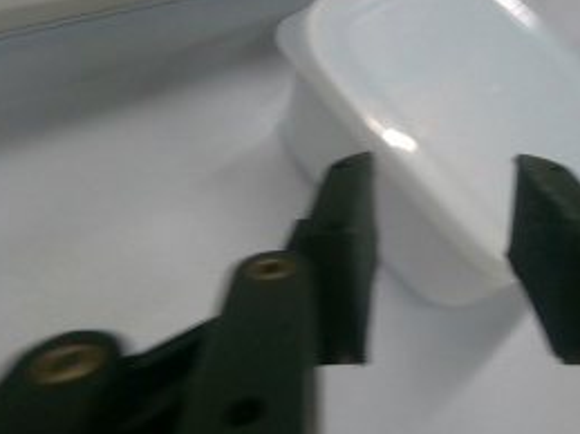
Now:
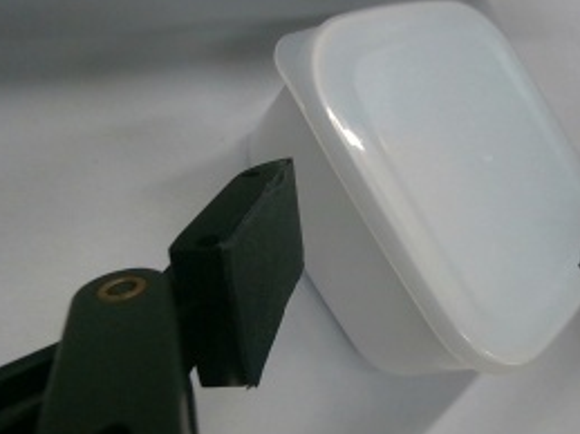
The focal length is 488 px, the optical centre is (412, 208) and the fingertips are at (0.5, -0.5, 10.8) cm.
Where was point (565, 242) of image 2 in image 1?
out of view
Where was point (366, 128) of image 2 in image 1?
[372, 88]
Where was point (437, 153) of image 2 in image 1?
[446, 97]
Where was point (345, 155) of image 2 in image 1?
[361, 119]
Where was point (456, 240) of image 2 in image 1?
[474, 170]
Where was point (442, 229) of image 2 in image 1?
[459, 163]
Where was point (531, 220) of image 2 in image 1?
[552, 139]
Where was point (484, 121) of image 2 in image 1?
[489, 59]
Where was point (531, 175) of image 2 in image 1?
[547, 98]
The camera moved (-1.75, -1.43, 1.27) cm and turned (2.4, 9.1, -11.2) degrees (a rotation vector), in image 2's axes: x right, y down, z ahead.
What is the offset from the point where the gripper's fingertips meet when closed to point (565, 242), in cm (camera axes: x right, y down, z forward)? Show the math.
Match in image 1: out of view, so can't triangulate
Depth by eye ≈ 18.0 cm
Right of the camera = (x - centre x) · depth / focal length = (565 - 412) · 18.0 / 488 = 5.6 cm
Down from the camera = (y - centre y) · depth / focal length = (242 - 208) · 18.0 / 488 = 1.3 cm
Offset = (right, down, depth) - fingertips = (5.6, 1.3, 18.0) - (0.5, -0.5, 10.8) = (5.1, 1.8, 7.2) cm
Between the fingers? no
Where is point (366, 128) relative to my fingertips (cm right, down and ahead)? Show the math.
Match in image 1: (372, 88)
Lens distortion: small
Corrected for the turn = (372, 88) rotated by (-2.4, -9.1, 11.2) degrees = (316, 94)
Parallax in x = 316 - 366 = -50 px
Pixels from centre = 316 - 412 = -96 px
Depth = (focal length · move right - pixels from centre · move ahead) / parallax = (488 · (-1.75) - (-96) · 1.27) / (-50) = (-854 - (-121.92)) / (-50) = -732.08 / (-50) = 14.6 cm
Right of the camera = (x - centre x) · depth / focal length = (366 - 412) · 14.6 / 488 = -1.4 cm
Down from the camera = (y - centre y) · depth / focal length = (128 - 208) · 14.6 / 488 = -2.4 cm
Offset = (right, down, depth) - fingertips = (-1.4, -2.4, 14.6) - (0.5, -0.5, 10.8) = (-1.9, -1.9, 3.8) cm
Between the fingers? no
